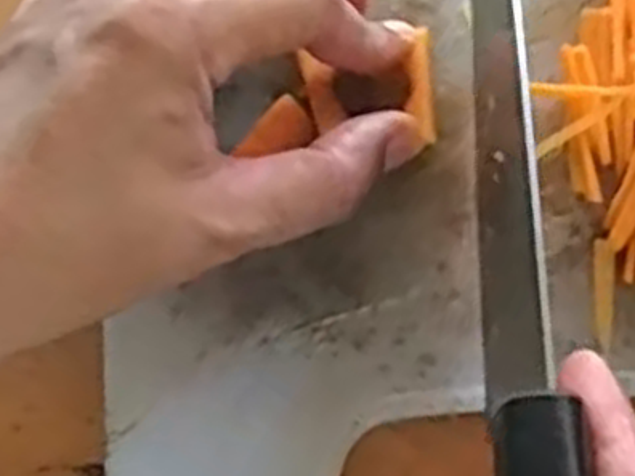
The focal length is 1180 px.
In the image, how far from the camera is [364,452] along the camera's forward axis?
0.310m

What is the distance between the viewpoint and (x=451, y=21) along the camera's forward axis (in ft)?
1.093

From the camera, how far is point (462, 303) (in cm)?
31.4

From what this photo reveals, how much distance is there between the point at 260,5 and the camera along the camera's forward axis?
27.6cm

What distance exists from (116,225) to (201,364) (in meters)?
0.061

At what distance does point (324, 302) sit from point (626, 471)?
4.15 inches

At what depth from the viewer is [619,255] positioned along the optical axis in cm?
31.1

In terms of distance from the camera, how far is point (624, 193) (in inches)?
12.20

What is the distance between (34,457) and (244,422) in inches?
2.30

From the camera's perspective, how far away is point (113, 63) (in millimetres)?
260

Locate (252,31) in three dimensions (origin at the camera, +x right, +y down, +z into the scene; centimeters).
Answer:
(-1.5, -4.9, 27.4)

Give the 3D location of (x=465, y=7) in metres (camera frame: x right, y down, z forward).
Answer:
(0.043, -0.066, 0.332)

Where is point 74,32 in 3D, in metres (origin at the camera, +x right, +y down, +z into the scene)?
(-0.054, -0.046, 0.263)

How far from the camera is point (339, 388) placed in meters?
0.309

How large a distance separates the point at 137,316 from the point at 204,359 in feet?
0.069

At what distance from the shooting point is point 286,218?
29.3 centimetres

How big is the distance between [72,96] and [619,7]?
0.154 meters

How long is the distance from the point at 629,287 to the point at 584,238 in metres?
0.017
